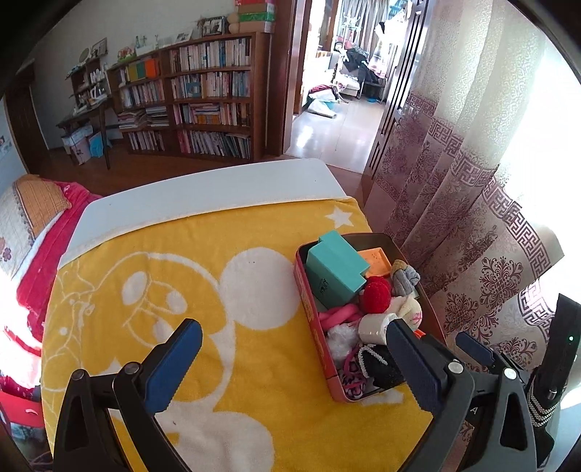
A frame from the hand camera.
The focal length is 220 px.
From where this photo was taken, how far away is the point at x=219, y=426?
223 millimeters
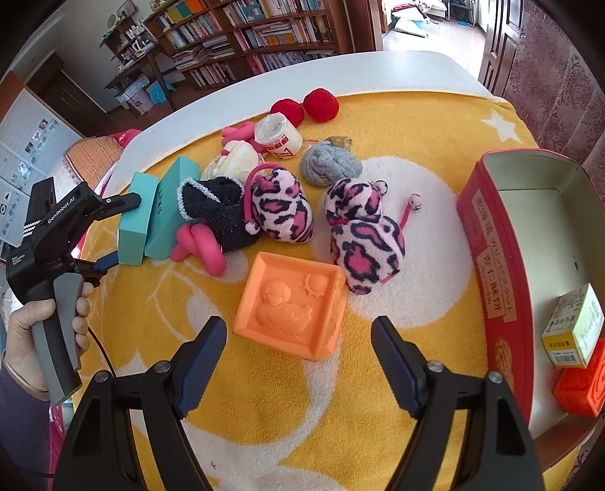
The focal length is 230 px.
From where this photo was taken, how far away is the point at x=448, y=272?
149 millimeters
